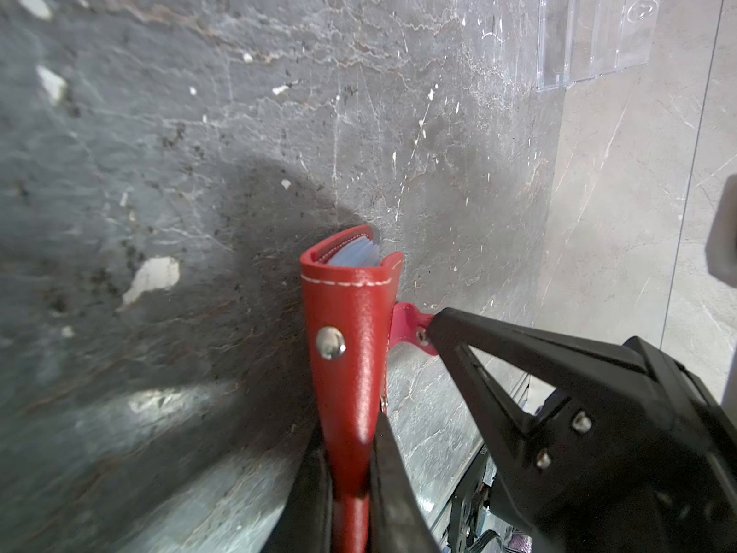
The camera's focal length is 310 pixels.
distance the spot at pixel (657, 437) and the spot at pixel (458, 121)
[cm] 17.0 centimetres
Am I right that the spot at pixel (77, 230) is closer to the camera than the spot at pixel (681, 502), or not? Yes
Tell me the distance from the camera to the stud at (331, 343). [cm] 6.7 centimetres
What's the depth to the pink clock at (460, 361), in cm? No pink clock in view
